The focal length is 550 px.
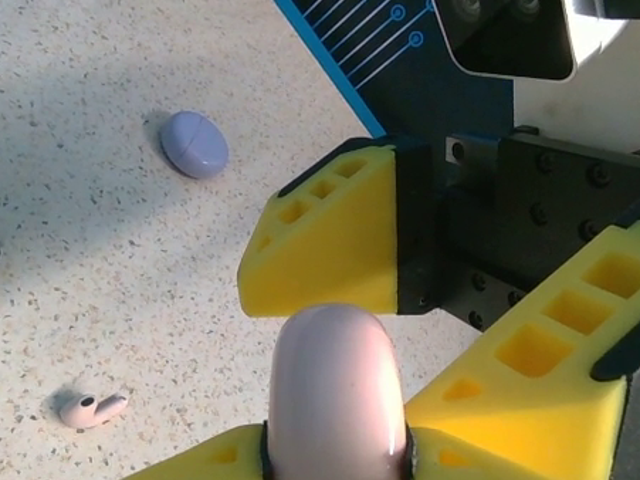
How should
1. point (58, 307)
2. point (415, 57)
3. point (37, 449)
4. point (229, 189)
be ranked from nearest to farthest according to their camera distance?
point (37, 449) → point (58, 307) → point (229, 189) → point (415, 57)

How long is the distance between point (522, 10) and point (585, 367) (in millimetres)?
87

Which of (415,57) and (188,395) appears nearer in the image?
(188,395)

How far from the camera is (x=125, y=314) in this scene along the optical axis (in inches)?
11.53

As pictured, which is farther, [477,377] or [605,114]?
[605,114]

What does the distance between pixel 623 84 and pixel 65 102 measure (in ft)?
1.00

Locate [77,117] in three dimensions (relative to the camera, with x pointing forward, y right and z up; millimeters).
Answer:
(337, -146, 74)

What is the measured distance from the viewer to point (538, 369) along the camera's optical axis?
0.328ft

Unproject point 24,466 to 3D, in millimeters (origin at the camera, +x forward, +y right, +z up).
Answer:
(223, -120, -92)

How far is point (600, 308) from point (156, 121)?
0.34 metres

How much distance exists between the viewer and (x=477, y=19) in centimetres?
14.3

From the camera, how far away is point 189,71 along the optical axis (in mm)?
445

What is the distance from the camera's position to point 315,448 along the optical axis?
0.07m

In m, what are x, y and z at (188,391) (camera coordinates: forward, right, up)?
(0.297, -0.071, -0.082)

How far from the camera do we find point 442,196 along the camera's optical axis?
0.619 feet

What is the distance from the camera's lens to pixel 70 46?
14.26 inches

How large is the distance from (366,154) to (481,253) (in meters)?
0.05

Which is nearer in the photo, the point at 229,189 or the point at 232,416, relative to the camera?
the point at 232,416

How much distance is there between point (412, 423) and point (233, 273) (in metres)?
0.28

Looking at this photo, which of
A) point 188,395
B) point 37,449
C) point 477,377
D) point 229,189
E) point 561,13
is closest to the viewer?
point 477,377

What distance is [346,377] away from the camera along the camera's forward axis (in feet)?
0.25

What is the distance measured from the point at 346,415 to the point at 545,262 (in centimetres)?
10.7

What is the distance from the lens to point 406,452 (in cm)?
7.6
